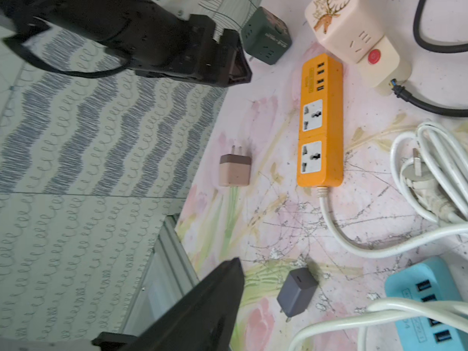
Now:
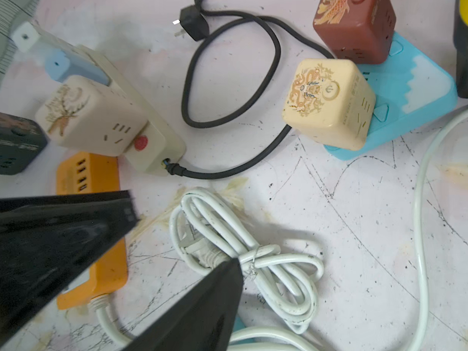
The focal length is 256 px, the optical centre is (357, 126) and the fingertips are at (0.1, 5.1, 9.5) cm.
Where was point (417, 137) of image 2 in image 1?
out of view
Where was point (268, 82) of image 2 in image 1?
out of view
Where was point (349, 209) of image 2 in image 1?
out of view
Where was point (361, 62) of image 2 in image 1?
out of view
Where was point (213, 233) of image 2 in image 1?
[446, 179]
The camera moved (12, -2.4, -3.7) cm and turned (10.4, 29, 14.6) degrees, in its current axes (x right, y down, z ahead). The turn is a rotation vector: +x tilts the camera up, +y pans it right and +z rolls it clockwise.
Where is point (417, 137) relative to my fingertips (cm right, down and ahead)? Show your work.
In image 1: out of view, so can't triangulate
Depth: about 26.9 cm
Right of the camera = (x - centre x) * depth / focal length = (417 - 357) * 26.9 / 256 = 6.3 cm
Down from the camera = (y - centre y) * depth / focal length = (137 - 126) * 26.9 / 256 = 1.2 cm
Offset = (right, down, depth) - fingertips = (6.3, 1.2, 26.9) - (0.1, 5.1, 9.5) = (6.2, -3.9, 17.4) cm
Between the fingers? no
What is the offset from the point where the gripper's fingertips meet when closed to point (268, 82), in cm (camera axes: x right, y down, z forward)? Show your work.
In image 1: out of view, so can't triangulate
Depth: about 30.6 cm
Right of the camera: about -10.7 cm
Down from the camera: about -4.9 cm
Offset = (right, down, depth) - fingertips = (-10.7, -4.9, 30.6) - (0.1, 5.1, 9.5) = (-10.8, -10.0, 21.1) cm
Between the fingers? no
